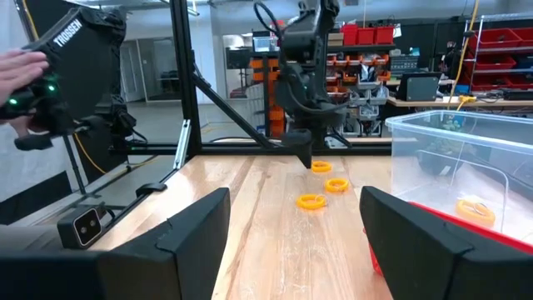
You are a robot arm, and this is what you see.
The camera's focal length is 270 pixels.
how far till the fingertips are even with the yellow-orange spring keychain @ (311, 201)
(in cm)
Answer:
35.0 centimetres ahead.
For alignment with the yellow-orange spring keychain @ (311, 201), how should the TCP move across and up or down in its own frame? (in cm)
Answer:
Go 7.3 centimetres right and 21.1 centimetres down.
